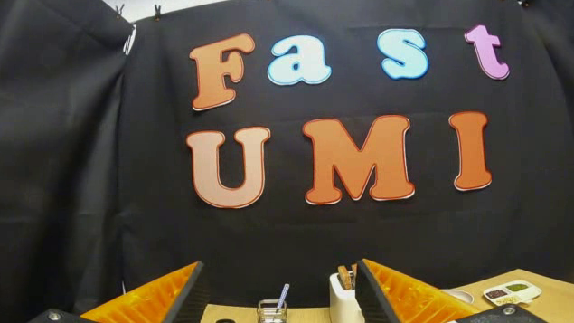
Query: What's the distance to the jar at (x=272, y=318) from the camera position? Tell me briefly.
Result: In this image, the depth of the jar at (x=272, y=318) is roughly 66.6 cm.
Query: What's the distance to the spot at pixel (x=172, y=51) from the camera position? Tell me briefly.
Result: In this image, the depth of the spot at pixel (x=172, y=51) is roughly 113.9 cm.
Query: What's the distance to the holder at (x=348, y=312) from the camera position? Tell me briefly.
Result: In this image, the depth of the holder at (x=348, y=312) is roughly 61.0 cm.
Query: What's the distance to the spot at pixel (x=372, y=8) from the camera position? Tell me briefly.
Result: In this image, the depth of the spot at pixel (x=372, y=8) is roughly 107.7 cm.
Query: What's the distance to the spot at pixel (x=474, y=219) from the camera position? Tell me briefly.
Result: In this image, the depth of the spot at pixel (x=474, y=219) is roughly 86.9 cm.
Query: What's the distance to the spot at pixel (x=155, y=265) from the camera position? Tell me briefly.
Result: In this image, the depth of the spot at pixel (x=155, y=265) is roughly 93.6 cm.
